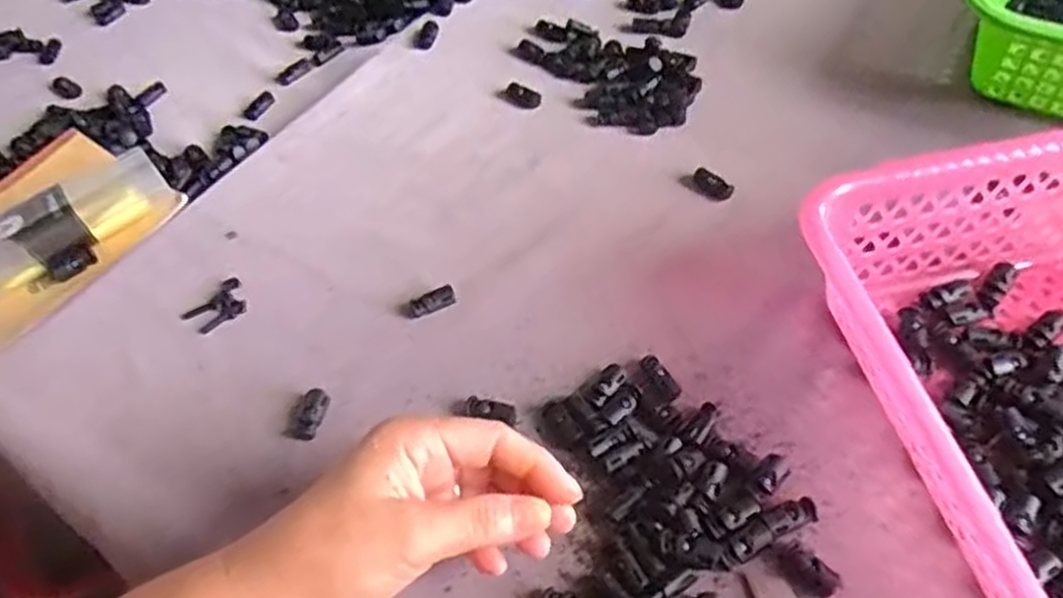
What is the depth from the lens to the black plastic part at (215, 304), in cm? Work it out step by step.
Edges: (183, 320), (236, 277)
Real span across the view: about 4.2 cm
Span in the image = sqrt((236 - 183)^2 + (320 - 277)^2) = 68 px
Focal length: about 780 px
Distance = focal length * real span / span in the image = 780 * 4.2 / 68 = 48.2 cm
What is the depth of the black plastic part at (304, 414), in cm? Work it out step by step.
Edges: (319, 388), (296, 439)
Real span across the view: about 3.1 cm
Span in the image = sqrt((319 - 296)^2 + (439 - 388)^2) = 56 px
Distance = focal length * real span / span in the image = 780 * 3.1 / 56 = 43.2 cm
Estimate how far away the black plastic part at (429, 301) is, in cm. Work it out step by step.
Edges: (403, 314), (454, 292)
Real span across the view: about 3.4 cm
Span in the image = sqrt((454 - 403)^2 + (314 - 292)^2) = 56 px
Distance = focal length * real span / span in the image = 780 * 3.4 / 56 = 47.4 cm
